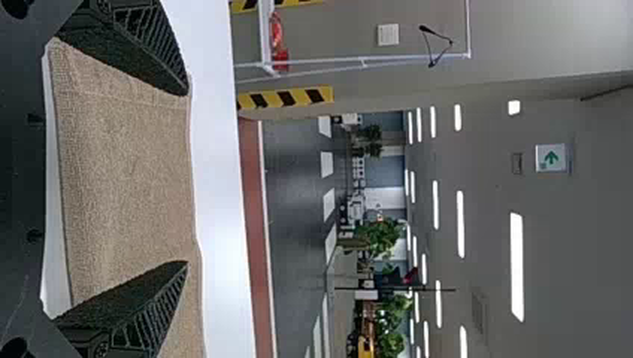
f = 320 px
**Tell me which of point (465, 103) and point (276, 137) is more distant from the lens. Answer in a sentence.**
That's point (276, 137).

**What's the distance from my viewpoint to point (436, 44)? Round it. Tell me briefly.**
6 feet, roughly.

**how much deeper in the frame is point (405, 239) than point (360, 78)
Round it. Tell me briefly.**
Approximately 20 feet.

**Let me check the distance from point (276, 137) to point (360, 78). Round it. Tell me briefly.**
Somewhere around 6 feet.

